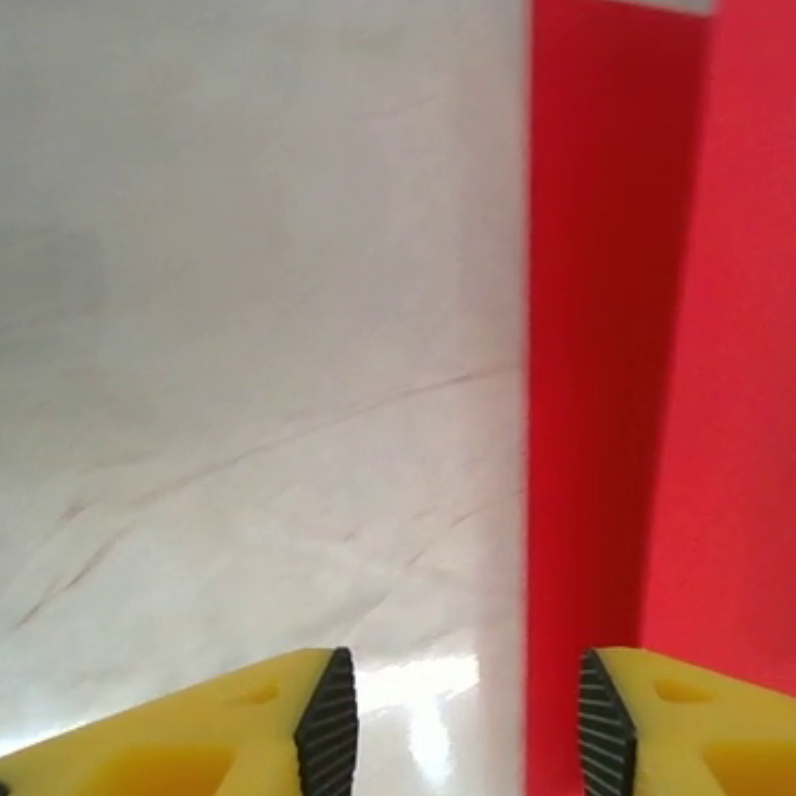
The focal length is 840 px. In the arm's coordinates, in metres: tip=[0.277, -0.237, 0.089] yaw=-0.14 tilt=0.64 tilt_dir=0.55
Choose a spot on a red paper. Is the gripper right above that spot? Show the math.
Red paper: pixel (692, 240)
Spot straight below the gripper: (269, 542)
Offset right in the image ≈ 0.101 m
Offset up in the image ≈ 0.059 m
Image right, in the arm's axes = (cos(yaw), sin(yaw)) = (cos(-0.14), sin(-0.14)) = (0.990, -0.140)
Image up, in the arm's axes = (-sin(yaw), cos(yaw)) = (0.140, 0.990)
Move = offset right × image right + offset up × image up = 0.101 × (0.990, -0.140) + 0.059 × (0.140, 0.990) = (0.108, 0.044) m
Goal = tip + move = (0.277, -0.237) + (0.108, 0.044) = (0.385, -0.193) m
Distance to move = √(0.108² + 0.044²) = 0.117 m
Lined up (within 0.02 m)? 0.117 ≥ 0.02, so no
